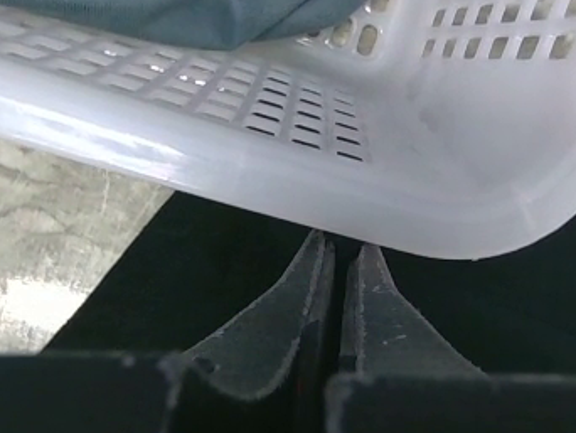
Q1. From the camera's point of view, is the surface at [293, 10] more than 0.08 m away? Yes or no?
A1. Yes

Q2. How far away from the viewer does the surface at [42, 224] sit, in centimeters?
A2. Roughly 24.2 cm

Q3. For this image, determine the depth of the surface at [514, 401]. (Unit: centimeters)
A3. Roughly 3.2 cm

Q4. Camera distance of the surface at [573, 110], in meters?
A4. Roughly 0.137 m

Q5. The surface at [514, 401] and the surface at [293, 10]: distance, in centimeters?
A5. Roughly 18.6 cm

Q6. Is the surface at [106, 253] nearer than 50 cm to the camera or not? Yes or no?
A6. Yes

